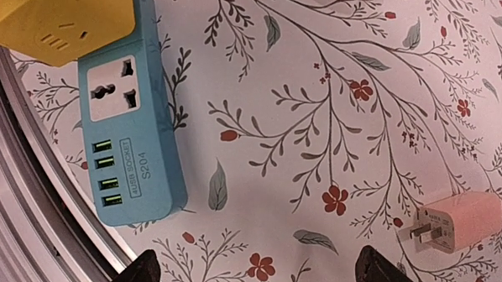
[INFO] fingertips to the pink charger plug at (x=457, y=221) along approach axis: 2.7 cm.
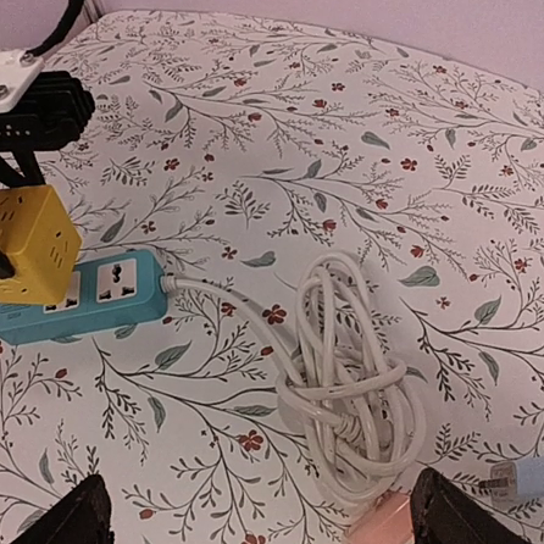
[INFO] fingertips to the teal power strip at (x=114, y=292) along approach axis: 21.3 cm.
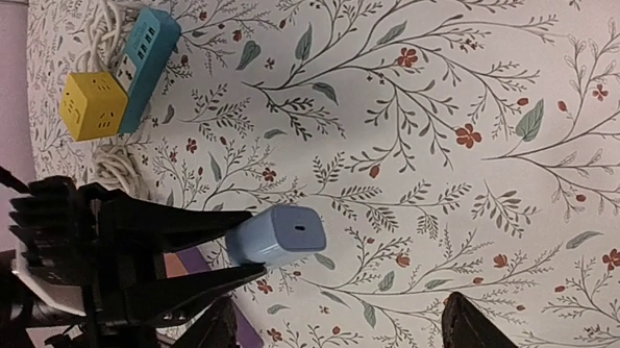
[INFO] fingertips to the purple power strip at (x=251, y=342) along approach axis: 15.0 cm.
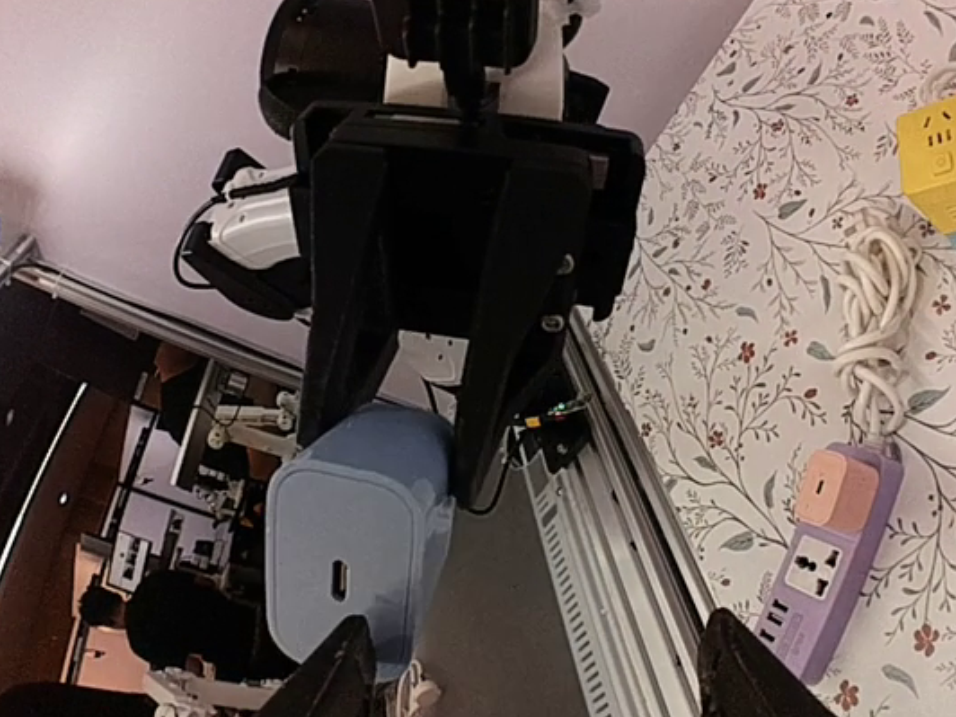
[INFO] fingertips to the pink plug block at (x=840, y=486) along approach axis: 17.4 cm.
